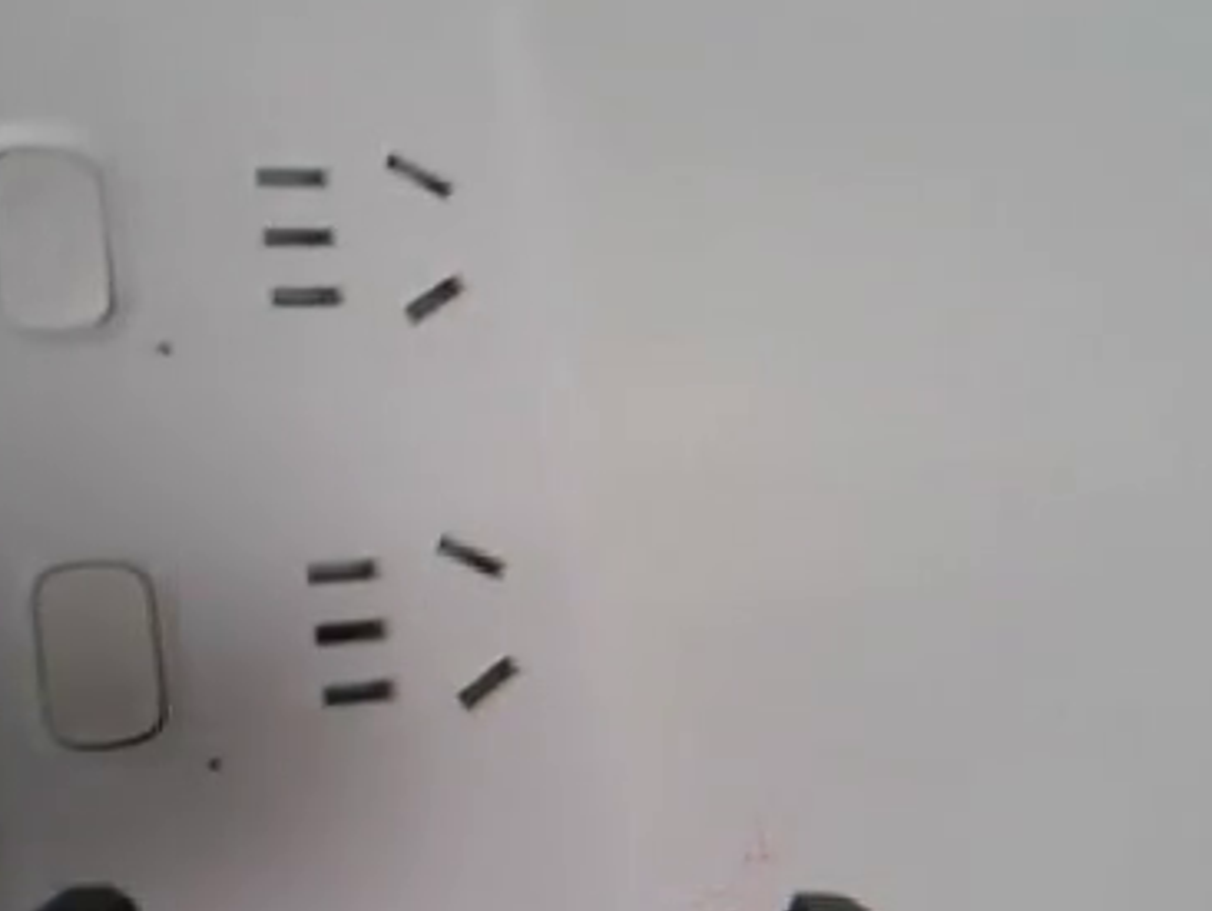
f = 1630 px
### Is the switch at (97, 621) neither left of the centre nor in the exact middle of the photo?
no

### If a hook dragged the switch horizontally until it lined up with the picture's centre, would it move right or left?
right

